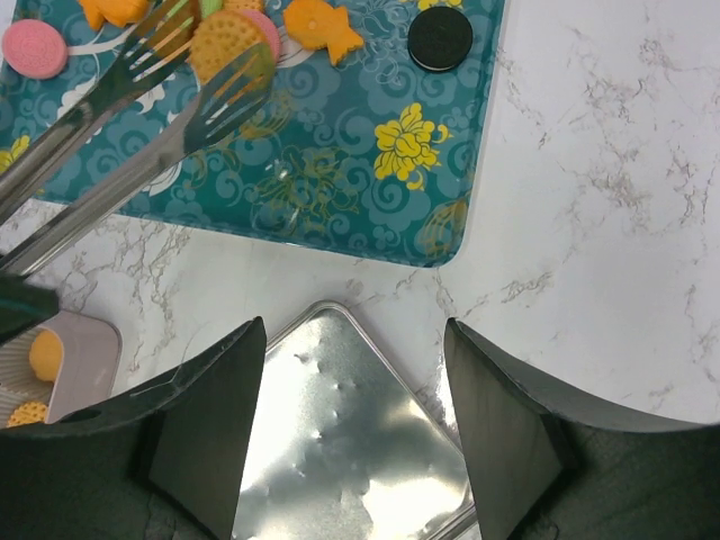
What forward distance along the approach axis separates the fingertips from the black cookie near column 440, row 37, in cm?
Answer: Approximately 25.0 cm
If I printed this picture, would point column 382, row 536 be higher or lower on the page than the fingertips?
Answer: Lower
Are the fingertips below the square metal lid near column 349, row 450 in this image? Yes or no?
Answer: No
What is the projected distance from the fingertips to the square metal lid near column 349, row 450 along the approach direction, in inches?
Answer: Approximately 1.0 in
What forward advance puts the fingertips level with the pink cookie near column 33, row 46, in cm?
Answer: Approximately 27.8 cm
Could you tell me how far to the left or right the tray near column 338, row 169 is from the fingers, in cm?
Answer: 1.1 cm left
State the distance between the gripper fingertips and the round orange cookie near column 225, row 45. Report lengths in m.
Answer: Approximately 0.164 m
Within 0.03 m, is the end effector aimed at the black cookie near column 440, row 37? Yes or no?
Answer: No
